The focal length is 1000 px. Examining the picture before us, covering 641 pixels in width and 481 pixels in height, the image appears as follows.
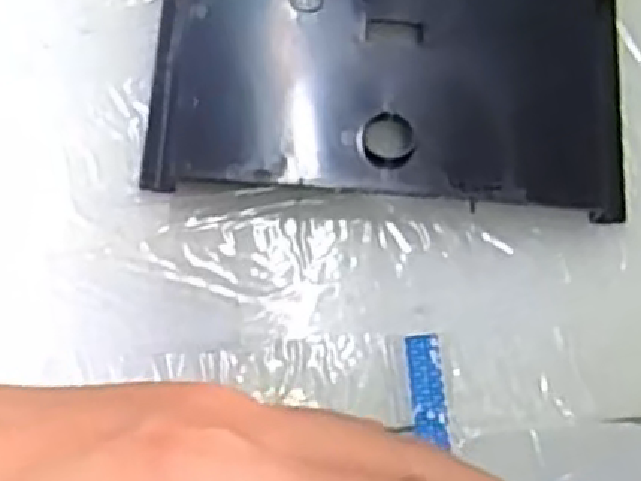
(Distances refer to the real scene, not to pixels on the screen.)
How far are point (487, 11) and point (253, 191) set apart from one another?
0.120m

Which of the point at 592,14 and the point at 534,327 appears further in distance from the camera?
the point at 592,14

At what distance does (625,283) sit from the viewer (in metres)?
0.381

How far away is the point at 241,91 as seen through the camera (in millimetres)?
385

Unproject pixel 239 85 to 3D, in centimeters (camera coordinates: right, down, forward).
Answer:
(-3.1, -6.0, 38.6)

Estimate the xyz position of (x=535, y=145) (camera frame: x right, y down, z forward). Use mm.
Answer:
(82, -36, 387)

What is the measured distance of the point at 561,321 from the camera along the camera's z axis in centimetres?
37.3

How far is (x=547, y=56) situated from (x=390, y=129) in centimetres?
7.3

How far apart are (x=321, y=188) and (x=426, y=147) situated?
43mm

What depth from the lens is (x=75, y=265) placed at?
374 millimetres

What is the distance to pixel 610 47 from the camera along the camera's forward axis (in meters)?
0.412

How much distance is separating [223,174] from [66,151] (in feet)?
0.207

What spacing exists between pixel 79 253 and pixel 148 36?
9.6cm

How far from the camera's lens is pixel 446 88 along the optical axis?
1.273 ft

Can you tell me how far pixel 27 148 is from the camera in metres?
0.385

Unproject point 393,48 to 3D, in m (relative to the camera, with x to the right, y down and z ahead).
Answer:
(0.029, -0.076, 0.396)

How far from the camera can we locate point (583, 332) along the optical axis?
1.223ft

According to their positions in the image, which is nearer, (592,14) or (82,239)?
(82,239)

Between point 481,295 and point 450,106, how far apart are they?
7.3 centimetres

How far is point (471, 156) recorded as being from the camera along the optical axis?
1.246 ft

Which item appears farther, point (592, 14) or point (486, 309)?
point (592, 14)
